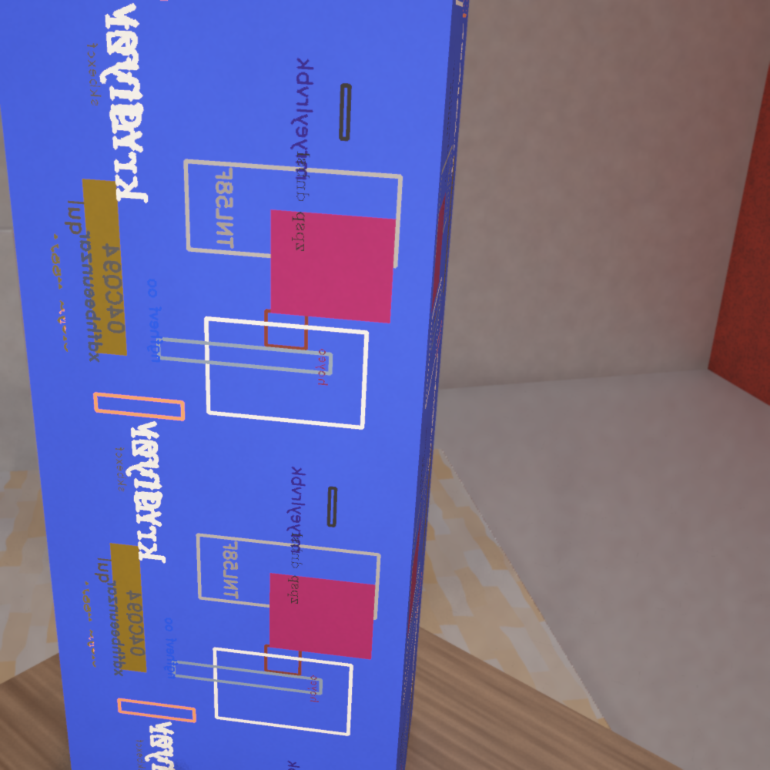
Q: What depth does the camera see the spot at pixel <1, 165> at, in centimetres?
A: 260.4
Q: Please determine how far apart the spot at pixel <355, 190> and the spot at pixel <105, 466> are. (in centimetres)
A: 6.9
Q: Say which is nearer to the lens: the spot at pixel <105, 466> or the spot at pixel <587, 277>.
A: spot at pixel <105, 466>
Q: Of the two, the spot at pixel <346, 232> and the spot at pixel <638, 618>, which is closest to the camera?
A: spot at pixel <346, 232>
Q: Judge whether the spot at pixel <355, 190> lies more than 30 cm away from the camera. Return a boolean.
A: False
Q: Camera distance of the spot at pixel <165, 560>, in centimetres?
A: 17.1
